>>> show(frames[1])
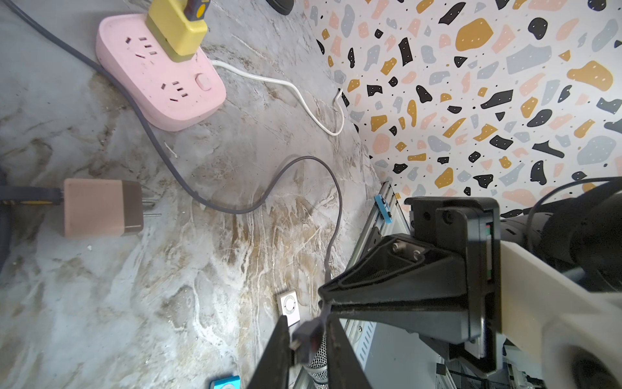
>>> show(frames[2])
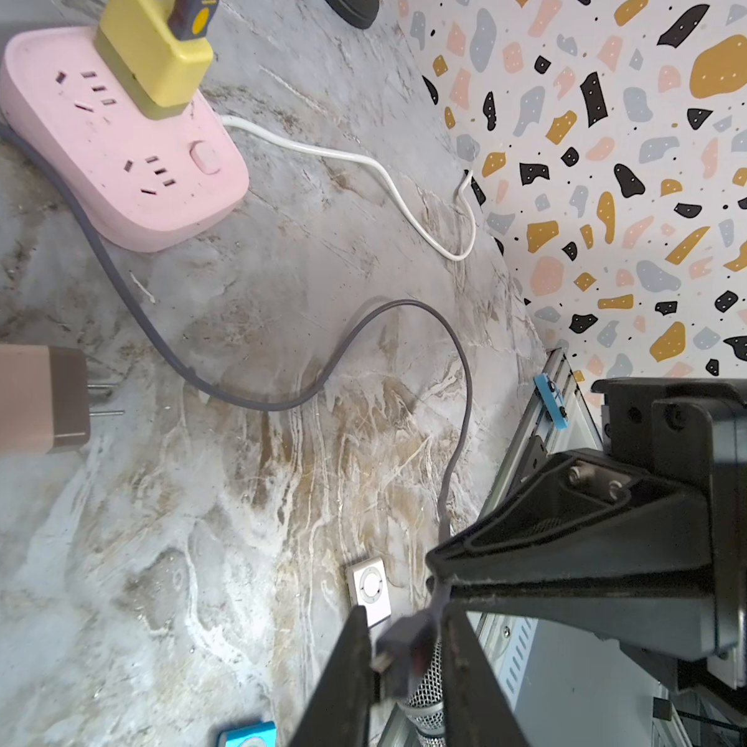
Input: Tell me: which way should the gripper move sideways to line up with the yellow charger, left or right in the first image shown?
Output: left
